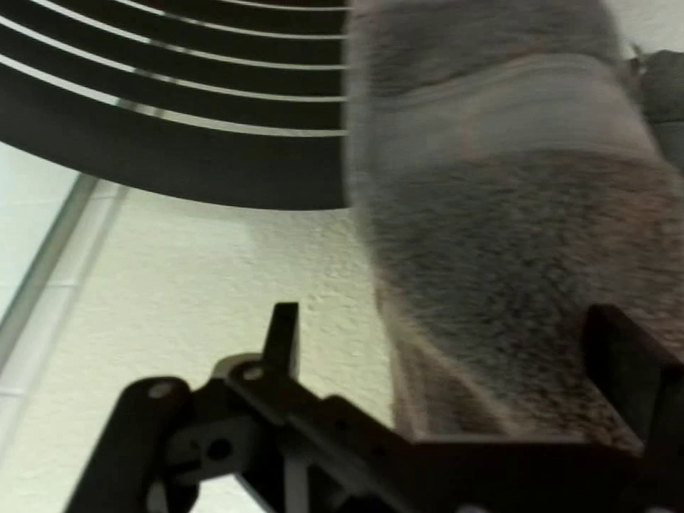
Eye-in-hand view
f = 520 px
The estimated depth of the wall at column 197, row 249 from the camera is 49.1 centimeters.
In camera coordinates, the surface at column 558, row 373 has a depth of 16.2 centimeters.
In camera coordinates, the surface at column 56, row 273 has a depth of 54.7 centimeters.
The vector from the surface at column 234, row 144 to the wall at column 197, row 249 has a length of 14.6 centimeters.
